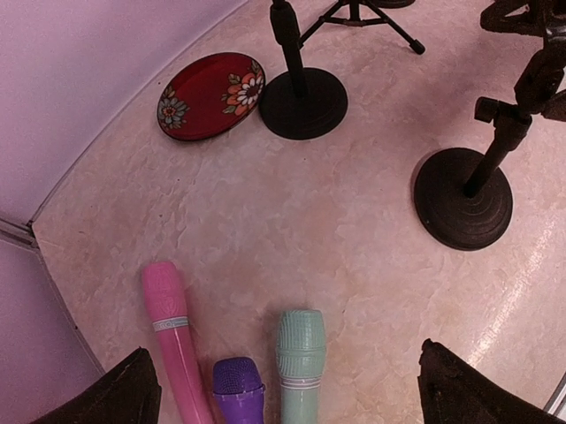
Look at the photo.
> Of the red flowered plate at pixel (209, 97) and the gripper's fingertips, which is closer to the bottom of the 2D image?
the gripper's fingertips
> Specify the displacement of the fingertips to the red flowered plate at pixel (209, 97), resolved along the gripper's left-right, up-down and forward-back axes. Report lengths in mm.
left by 103; up by 52; forward by 373
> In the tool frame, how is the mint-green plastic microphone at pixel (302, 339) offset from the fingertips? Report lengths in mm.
right by 15; down by 119; forward by 115
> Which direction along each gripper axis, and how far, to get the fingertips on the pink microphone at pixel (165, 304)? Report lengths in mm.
left by 117; down by 119; forward by 154
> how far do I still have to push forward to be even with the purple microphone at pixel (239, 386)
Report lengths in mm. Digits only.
88
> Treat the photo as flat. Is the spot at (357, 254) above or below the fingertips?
above
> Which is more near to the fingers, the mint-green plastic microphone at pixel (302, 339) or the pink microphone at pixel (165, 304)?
mint-green plastic microphone
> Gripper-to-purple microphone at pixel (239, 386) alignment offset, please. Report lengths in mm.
left by 39; down by 154
